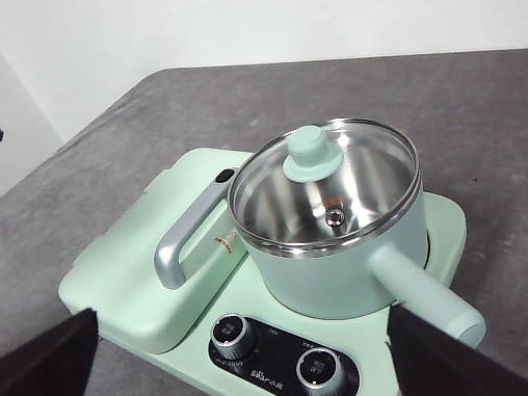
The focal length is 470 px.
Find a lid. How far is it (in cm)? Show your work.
Location: (336, 180)
Endpoints: (236, 223), (414, 150)
Span in pixels = sqrt((414 - 236)^2 + (223 - 150)^2) = 192 px
Physical span ≈ 15.3 cm
Distance from the camera = focal length * physical span / span in pixels = 470 * 15.3 / 192 = 37.5 cm
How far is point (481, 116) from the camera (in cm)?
59.9
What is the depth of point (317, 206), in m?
0.384
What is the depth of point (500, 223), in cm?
46.9
